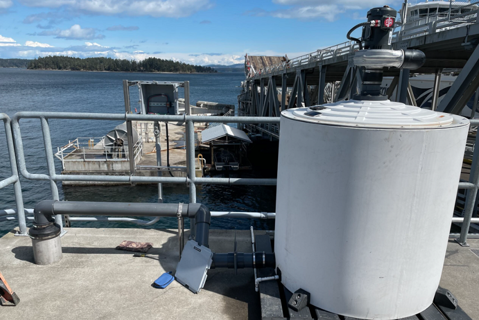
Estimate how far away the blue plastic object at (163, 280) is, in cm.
317.2
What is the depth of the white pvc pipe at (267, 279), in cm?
296.1
